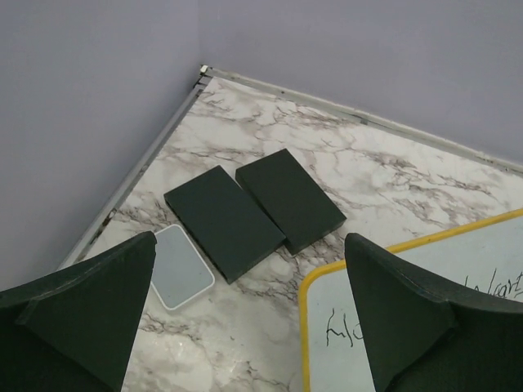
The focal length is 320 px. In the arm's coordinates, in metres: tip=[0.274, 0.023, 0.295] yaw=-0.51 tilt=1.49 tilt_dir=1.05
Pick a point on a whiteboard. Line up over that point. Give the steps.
Whiteboard: pixel (482, 259)
Spot straight below the gripper: (226, 352)
Offset right in the picture ≈ 0.244 m
Offset up in the picture ≈ 0.063 m
Picture right, in the arm's axes = (cos(yaw), sin(yaw)) = (cos(-0.51), sin(-0.51)) = (0.873, -0.488)
Picture up, in the arm's axes = (-sin(yaw), cos(yaw)) = (0.488, 0.873)
Move = offset right × picture right + offset up × picture up = 0.244 × (0.873, -0.488) + 0.063 × (0.488, 0.873) = (0.244, -0.064) m
New position = tip + move = (0.274, 0.023) + (0.244, -0.064) = (0.518, -0.041) m
Distance to move = √(0.244² + (-0.064)²) = 0.252 m
Lined up before the move (within 0.02 m)? 0.252 ≥ 0.02, so no
